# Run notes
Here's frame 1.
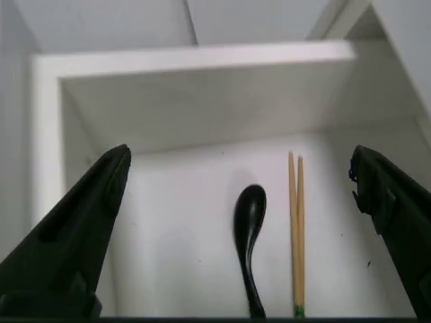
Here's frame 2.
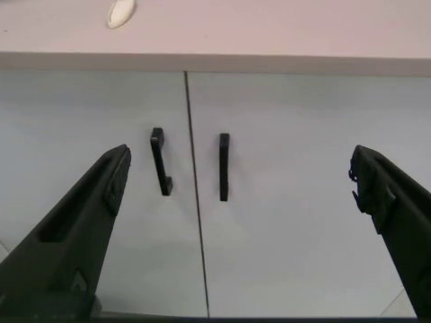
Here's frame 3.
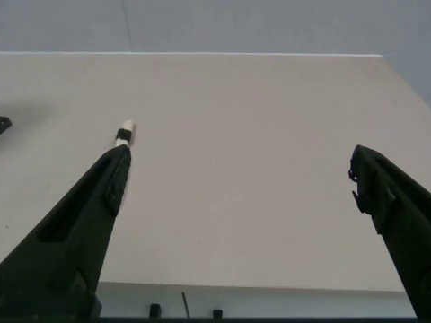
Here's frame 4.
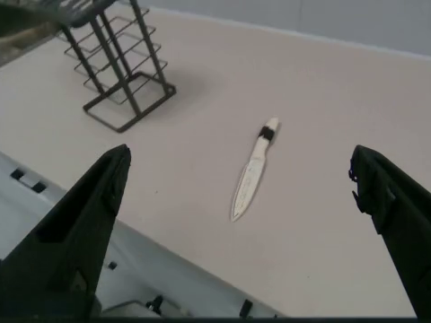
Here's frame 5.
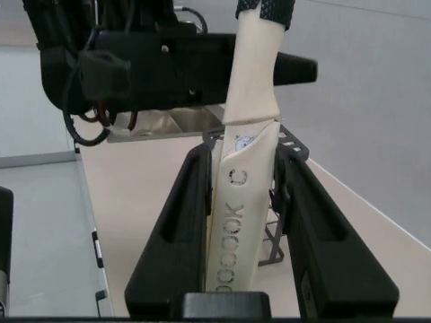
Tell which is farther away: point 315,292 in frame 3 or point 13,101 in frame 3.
Point 13,101 in frame 3, I'd say.
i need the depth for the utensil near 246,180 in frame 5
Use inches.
Approximately 4.5in.
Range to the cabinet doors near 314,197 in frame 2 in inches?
About 16.4in from the camera.
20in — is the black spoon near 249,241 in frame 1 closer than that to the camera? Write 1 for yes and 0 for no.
1
